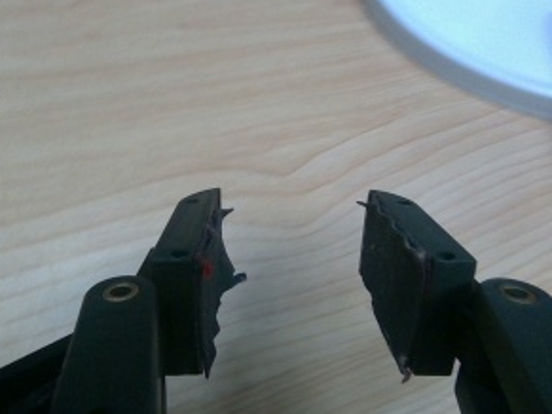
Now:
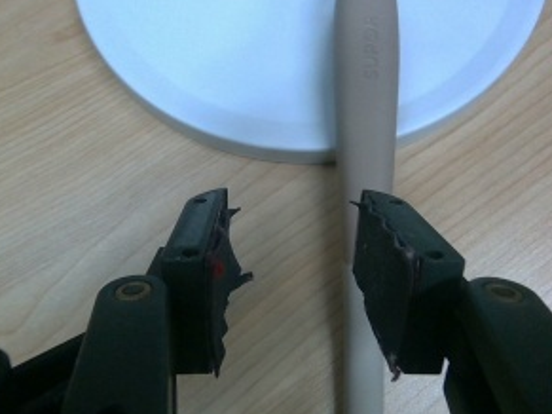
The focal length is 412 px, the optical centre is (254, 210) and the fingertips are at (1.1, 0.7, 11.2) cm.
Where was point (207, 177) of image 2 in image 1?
[460, 112]
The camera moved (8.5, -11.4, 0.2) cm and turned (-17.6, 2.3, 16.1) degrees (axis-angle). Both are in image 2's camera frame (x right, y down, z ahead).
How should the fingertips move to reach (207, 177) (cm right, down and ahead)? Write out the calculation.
Same point in image 1: (460, 112)
Lens distortion: small
Corrected for the turn = (460, 112) rotated by (17.6, -2.3, -16.1) degrees = (411, -95)
Parallax in y = -95 - 177 = -272 px
Pixels from centre = -95 - 210 = -305 px
Depth = (focal length * move down - pixels from centre * move ahead) / parallax = (412 * (-11.4) - (-305) * 0.2) / (-272) = (-4696.8 - (-61)) / (-272) = -4635.8 / (-272) = 17.0 cm
Right of the camera = (x - centre x) * depth / focal length = (207 - 254) * 17.0 / 412 = -1.9 cm
Down from the camera = (y - centre y) * depth / focal length = (177 - 210) * 17.0 / 412 = -1.4 cm
From the fingertips = (right, down, depth) - fingertips = (-1.9, -1.4, 17.0) - (1.1, 0.7, 11.2) = (-3.0, -2.1, 5.8) cm
Between the fingers? no
